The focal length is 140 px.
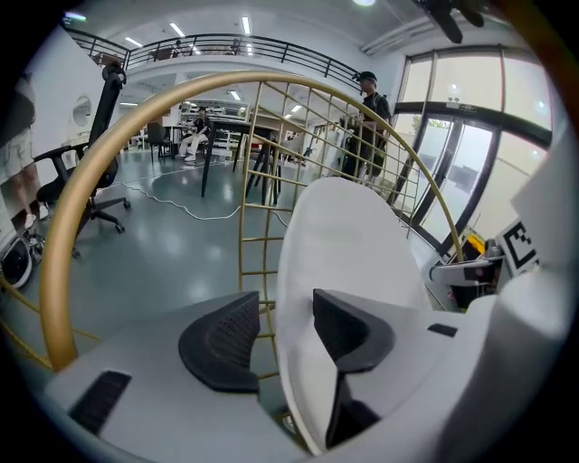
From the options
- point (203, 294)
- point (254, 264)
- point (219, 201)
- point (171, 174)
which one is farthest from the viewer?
point (171, 174)

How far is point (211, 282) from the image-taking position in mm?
578

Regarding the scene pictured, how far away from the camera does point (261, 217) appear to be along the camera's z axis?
119.3 cm

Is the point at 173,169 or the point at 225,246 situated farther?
the point at 173,169

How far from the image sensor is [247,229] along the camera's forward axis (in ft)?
3.30

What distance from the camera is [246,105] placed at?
110.18 inches

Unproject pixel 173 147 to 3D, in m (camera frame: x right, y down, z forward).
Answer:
(-2.558, -1.800, 2.252)

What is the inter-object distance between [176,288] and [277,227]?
815mm

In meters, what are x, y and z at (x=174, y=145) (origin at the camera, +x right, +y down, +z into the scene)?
(-2.604, -1.909, 2.300)

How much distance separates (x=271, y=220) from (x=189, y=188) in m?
1.02

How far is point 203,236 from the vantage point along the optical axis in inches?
31.56

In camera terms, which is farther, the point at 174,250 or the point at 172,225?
the point at 172,225

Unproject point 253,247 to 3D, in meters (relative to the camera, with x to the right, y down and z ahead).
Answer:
(-0.224, 0.127, 0.882)

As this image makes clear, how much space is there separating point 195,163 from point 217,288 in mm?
2637

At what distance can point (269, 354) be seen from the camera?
0.40 meters

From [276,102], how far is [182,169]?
5609mm

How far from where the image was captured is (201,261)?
0.65 meters

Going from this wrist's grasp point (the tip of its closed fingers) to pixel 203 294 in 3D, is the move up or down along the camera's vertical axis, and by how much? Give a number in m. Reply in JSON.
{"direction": "down", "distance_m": 0.243}

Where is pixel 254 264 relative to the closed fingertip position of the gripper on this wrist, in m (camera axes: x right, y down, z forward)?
(-0.201, 0.160, 0.662)

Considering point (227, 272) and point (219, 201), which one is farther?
point (219, 201)

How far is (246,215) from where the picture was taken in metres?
1.16

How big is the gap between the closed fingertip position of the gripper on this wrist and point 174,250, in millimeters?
850

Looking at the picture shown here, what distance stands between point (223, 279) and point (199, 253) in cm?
22.7

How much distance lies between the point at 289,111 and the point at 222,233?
610.9 cm

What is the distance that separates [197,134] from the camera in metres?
2.30

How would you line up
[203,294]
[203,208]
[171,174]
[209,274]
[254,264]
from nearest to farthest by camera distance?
[203,294] < [209,274] < [254,264] < [203,208] < [171,174]
